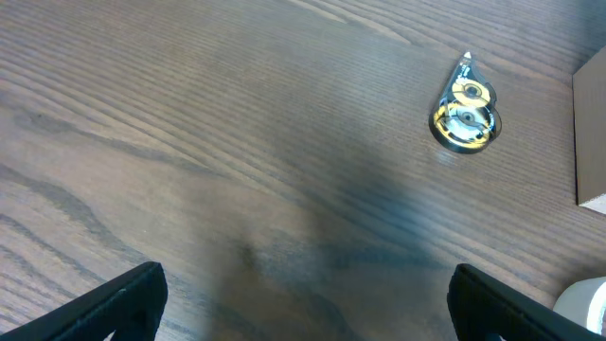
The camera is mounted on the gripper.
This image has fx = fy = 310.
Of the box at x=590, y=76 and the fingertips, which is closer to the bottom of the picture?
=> the fingertips
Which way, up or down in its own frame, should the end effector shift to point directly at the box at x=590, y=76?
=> up
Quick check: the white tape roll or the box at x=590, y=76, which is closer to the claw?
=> white tape roll
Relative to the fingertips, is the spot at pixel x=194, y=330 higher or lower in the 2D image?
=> lower
